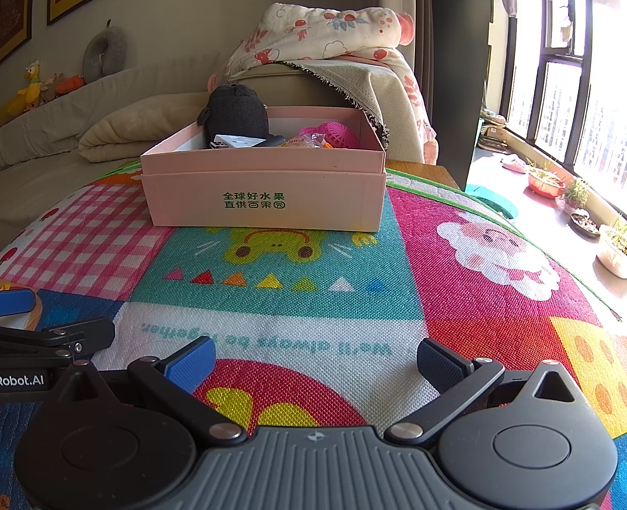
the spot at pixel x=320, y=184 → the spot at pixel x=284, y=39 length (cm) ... 37
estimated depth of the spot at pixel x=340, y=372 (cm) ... 14
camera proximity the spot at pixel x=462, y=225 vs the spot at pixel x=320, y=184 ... spot at pixel x=320, y=184
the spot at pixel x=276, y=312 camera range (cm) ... 17
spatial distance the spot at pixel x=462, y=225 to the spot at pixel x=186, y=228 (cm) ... 25
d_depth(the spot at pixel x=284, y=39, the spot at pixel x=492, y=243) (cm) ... 19
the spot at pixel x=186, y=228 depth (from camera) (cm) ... 25
